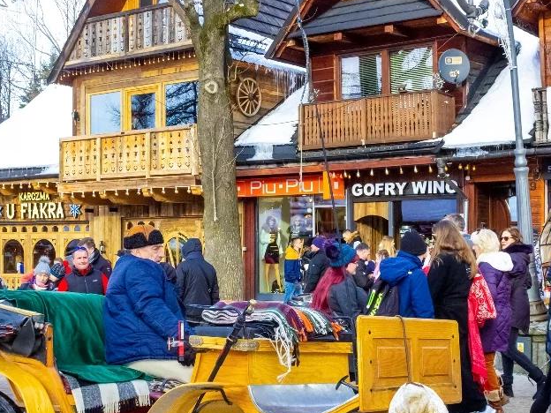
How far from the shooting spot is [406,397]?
13.8ft

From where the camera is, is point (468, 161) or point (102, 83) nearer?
point (468, 161)

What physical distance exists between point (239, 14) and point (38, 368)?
8069 mm

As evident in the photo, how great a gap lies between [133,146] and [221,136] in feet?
30.7

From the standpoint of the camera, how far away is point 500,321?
9383 millimetres

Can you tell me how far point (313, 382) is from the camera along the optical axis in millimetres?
4998

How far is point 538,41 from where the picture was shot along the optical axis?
2062 centimetres

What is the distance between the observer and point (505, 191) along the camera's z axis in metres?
18.6

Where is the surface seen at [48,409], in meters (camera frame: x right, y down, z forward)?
(-1.25, 1.12, 5.17)

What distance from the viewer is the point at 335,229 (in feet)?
65.3

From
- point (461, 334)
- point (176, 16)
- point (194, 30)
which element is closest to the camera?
point (461, 334)

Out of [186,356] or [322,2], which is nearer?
[186,356]

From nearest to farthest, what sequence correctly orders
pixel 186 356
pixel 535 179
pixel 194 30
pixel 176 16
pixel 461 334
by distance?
pixel 186 356, pixel 461 334, pixel 194 30, pixel 535 179, pixel 176 16

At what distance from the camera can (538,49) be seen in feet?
65.9

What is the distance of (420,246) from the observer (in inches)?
285

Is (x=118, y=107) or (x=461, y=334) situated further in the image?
(x=118, y=107)

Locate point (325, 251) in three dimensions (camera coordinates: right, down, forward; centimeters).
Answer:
(56, 51, 1079)

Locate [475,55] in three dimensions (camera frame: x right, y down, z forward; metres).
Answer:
(4.02, -3.06, 19.51)

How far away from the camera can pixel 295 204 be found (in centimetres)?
2112

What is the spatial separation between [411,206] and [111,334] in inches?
569

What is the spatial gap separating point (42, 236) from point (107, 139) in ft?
14.6

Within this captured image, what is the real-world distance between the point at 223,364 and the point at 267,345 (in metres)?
0.26

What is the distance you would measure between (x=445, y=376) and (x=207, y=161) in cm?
771
